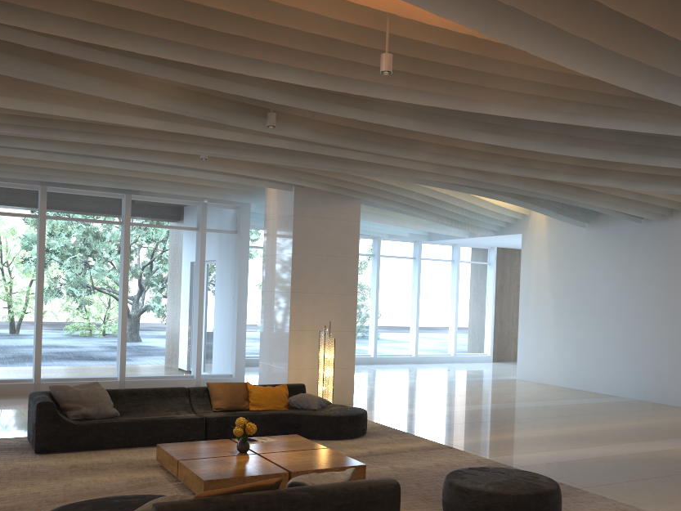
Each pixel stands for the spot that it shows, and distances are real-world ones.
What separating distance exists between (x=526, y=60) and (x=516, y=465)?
443 centimetres

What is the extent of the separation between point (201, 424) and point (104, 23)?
5107mm

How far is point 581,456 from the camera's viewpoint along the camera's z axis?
857 cm

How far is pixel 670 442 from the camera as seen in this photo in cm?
963

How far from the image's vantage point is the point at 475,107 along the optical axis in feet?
21.1

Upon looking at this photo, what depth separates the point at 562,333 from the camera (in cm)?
1599

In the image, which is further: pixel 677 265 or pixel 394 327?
pixel 394 327

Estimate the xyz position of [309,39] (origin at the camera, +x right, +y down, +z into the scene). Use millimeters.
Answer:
(-230, -1613, 5563)

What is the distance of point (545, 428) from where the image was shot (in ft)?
34.5

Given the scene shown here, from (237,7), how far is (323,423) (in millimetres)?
5465

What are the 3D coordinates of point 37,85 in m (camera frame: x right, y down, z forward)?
(-2.84, -1.58, 7.01)

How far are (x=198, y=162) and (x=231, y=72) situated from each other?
398cm

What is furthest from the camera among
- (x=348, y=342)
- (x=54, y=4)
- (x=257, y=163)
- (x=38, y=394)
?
(x=348, y=342)

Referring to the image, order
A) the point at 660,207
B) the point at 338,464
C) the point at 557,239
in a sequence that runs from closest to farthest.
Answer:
1. the point at 338,464
2. the point at 660,207
3. the point at 557,239

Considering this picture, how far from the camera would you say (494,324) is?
21813 mm

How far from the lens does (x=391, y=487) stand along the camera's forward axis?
4849mm

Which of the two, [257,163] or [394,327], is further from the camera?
[394,327]

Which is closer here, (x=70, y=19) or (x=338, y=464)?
(x=70, y=19)

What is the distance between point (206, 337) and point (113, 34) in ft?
30.4

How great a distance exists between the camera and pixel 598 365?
1500cm

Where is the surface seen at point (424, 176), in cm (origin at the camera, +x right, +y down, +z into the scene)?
(117, -109, 1009)

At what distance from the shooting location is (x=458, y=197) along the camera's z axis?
14154 millimetres

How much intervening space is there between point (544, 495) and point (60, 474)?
15.0 feet
